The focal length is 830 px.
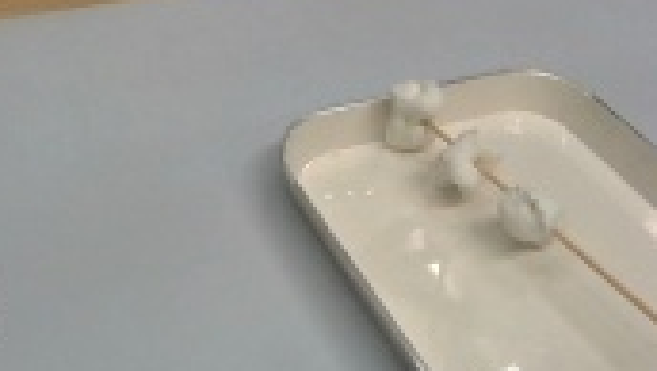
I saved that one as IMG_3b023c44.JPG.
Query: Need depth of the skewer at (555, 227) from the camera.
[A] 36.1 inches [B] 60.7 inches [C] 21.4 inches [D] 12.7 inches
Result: [D]
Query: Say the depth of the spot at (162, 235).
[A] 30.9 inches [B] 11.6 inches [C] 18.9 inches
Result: [B]
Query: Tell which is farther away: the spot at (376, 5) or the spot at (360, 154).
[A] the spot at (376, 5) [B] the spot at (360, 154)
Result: [A]
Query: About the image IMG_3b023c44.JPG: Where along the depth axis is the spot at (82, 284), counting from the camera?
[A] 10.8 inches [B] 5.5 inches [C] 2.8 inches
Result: [A]
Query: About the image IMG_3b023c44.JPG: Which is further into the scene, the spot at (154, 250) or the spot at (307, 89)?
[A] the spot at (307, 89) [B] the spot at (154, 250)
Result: [A]
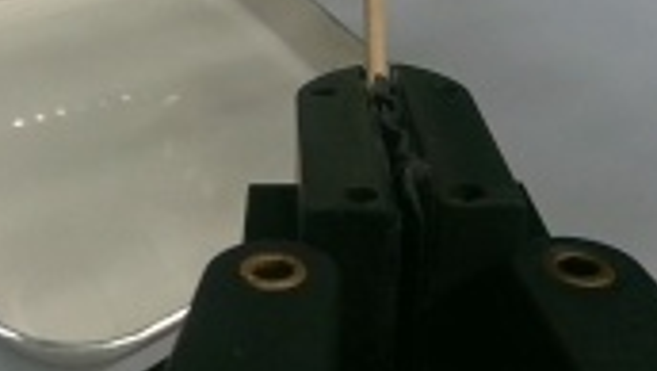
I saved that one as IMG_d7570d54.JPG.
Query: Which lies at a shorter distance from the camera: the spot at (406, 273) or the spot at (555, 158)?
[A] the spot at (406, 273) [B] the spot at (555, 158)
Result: [A]
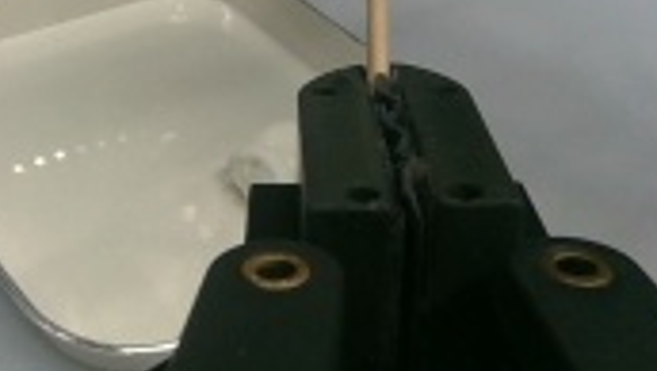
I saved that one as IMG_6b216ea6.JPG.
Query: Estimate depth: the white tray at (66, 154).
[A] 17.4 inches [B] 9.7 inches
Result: [B]
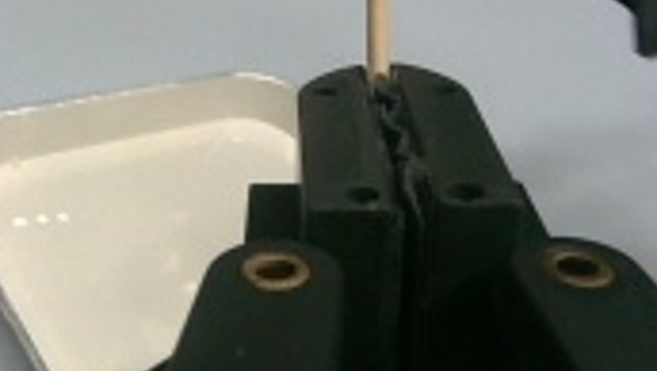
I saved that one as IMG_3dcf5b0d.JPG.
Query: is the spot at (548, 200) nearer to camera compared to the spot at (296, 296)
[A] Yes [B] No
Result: [B]
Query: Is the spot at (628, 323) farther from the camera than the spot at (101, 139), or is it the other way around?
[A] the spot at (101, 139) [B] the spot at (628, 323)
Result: [A]
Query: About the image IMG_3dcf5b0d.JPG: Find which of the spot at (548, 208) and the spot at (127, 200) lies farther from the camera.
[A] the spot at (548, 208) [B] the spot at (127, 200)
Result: [A]
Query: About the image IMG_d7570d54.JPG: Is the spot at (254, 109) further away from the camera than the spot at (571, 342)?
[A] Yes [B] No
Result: [A]
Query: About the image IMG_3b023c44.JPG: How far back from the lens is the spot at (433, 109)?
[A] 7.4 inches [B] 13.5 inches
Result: [B]
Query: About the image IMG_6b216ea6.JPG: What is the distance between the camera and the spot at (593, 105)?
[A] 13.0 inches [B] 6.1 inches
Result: [A]
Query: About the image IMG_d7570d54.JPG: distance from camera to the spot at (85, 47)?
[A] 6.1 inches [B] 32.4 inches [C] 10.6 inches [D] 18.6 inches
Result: [C]
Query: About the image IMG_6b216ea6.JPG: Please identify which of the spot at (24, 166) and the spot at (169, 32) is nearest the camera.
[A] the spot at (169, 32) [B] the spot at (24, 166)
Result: [B]
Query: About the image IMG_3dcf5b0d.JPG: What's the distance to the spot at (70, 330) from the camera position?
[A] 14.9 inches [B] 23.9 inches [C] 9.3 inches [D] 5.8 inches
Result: [C]
